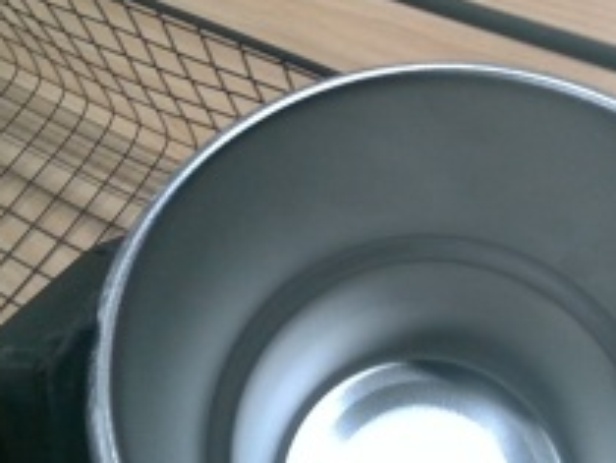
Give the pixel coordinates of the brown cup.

I don't see any brown cup in this image.

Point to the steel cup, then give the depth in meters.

(473, 349), 0.109 m

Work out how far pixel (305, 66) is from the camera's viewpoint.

0.156 m

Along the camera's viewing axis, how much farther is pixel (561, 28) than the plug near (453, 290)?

I can't find the plug in this picture.

